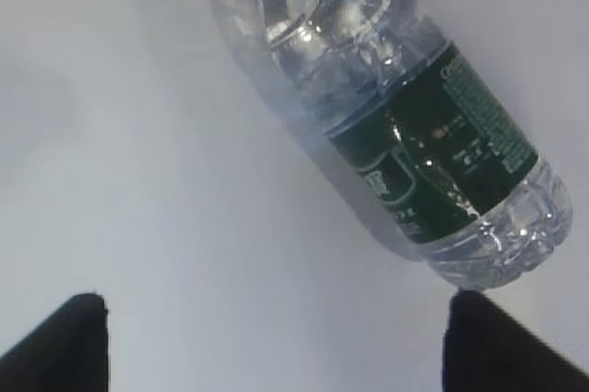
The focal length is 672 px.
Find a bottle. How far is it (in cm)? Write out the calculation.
Pixel: (387, 117)
Endpoints: (319, 128), (441, 31)
Apparent span = sqrt((441 - 319)^2 + (128 - 31)^2) = 156 px
Actual span: about 5.6 cm
Distance = focal length * actual span / apparent span = 672 * 5.6 / 156 = 24.1 cm
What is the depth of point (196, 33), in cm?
28.5
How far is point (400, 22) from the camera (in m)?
0.240
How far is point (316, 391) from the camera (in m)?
0.295
